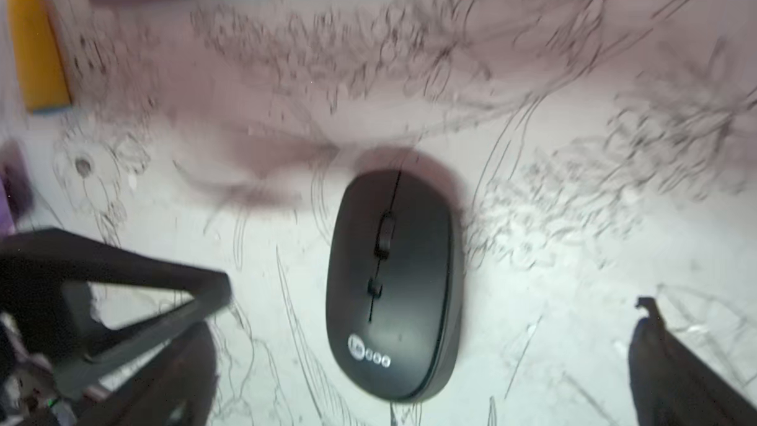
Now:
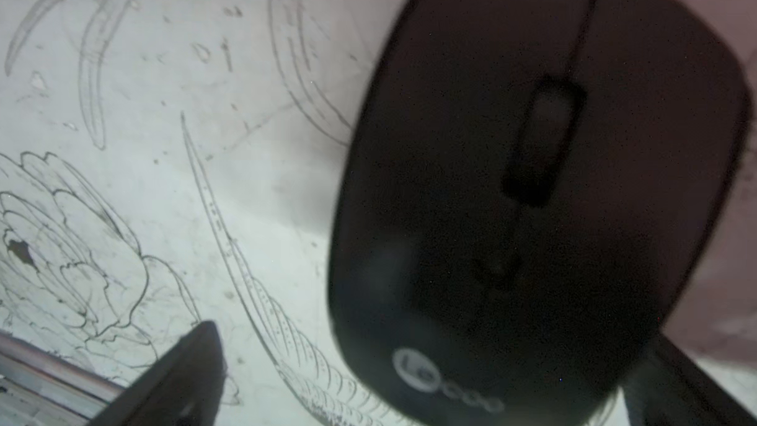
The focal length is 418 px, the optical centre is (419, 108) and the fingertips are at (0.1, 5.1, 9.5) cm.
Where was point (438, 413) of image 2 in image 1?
[366, 375]
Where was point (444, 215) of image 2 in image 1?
[357, 269]
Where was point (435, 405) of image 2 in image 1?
[363, 366]
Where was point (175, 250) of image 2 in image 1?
[268, 330]
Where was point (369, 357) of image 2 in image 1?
[338, 349]
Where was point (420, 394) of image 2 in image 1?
[358, 362]
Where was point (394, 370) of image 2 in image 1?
[349, 351]
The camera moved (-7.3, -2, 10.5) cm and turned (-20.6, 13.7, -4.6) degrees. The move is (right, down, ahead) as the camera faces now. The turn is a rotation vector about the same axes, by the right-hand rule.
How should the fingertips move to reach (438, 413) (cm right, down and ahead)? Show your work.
In image 1: (366, 375)
Lens distortion: small
Without the rotation = (366, 375) rotated by (20.6, -13.7, 4.6) degrees = (260, 197)
Disparity in y = 197 - 413 = -216 px
Pixels from centre = 197 - 108 = 89 px
Depth = (focal length × move down - pixels from centre × move ahead) / disparity = (418 × (-2) - 89 × 10.5) / (-216) = (-836 - 934.5) / (-216) = -1770.5 / (-216) = 8.2 cm
Right of the camera ≈ 0.4 cm
Down from the camera ≈ 5.6 cm
Offset = (right, down, depth) - fingertips = (0.4, 5.6, 8.2) - (0.1, 5.1, 9.5) = (0.3, 0.5, -1.3) cm
If I closed now, would that point be between the fingertips? yes
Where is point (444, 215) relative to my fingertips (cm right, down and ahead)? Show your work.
In image 1: (357, 269)
Lens distortion: small
Without the rotation = (357, 269) rotated by (20.6, -13.7, 4.6) degrees = (249, 107)
Disparity in x = 249 - 444 = -195 px
Pixels from centre = 249 - 419 = -170 px
Depth = (focal length × move right - pixels from centre × move ahead) / disparity = (418 × (-7.3) - (-170) × 10.5) / (-195) = (-3051.4 - (-1785)) / (-195) = -1266.4 / (-195) = 6.5 cm
Right of the camera ≈ 0.4 cm
Down from the camera ≈ 1.5 cm
Offset = (right, down, depth) - fingertips = (0.4, 1.5, 6.5) - (0.1, 5.1, 9.5) = (0.3, -3.6, -3.0) cm
If I closed now, would that point be between the fingertips? no
